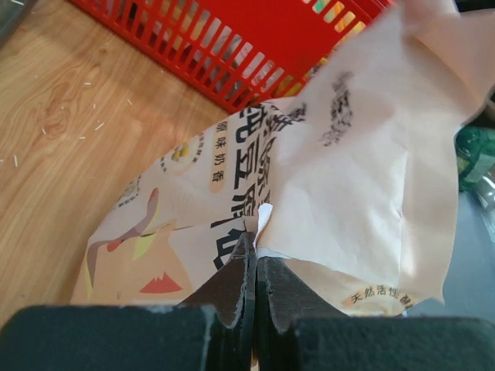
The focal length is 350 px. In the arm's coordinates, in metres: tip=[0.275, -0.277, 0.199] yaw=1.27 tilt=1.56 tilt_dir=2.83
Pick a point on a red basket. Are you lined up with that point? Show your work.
Red basket: pixel (242, 46)
Going straight down, the gripper lands at: (256, 240)
Error right in the picture ≈ 0.028 m, ignoring height (the point only appears left of the landing spot because of the viewpoint)
Error up in the picture ≈ 0.324 m
Picture right, in the arm's axes = (cos(yaw), sin(yaw)) = (cos(1.27), sin(1.27)) = (0.296, 0.955)
Picture up, in the arm's axes = (-sin(yaw), cos(yaw)) = (-0.955, 0.296)
Move = error right * picture right + error up * picture up = 0.028 * (0.296, 0.955) + 0.324 * (-0.955, 0.296) = (-0.301, 0.123) m
Target = tip + move = (0.275, -0.277) + (-0.301, 0.123) = (-0.026, -0.154) m
Length of the move = sqrt((-0.301)^2 + 0.123^2) = 0.325 m
Lined up (within 0.02 m)? 0.325 >= 0.02, so no
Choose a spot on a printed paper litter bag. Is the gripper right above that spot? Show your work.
Printed paper litter bag: pixel (336, 155)
Going straight down, the gripper lands at: (256, 240)
Error right in the picture ≈ 0.014 m
Error up in the picture ≈ 0.024 m
Picture right, in the arm's axes = (cos(yaw), sin(yaw)) = (cos(1.27), sin(1.27)) = (0.296, 0.955)
Picture up, in the arm's axes = (-sin(yaw), cos(yaw)) = (-0.955, 0.296)
Move = error right * picture right + error up * picture up = 0.014 * (0.296, 0.955) + 0.024 * (-0.955, 0.296) = (-0.019, 0.020) m
Target = tip + move = (0.275, -0.277) + (-0.019, 0.020) = (0.256, -0.257) m
Length of the move = sqrt((-0.019)^2 + 0.020^2) = 0.028 m
Lined up (within 0.02 m)? 0.028 >= 0.02, so no
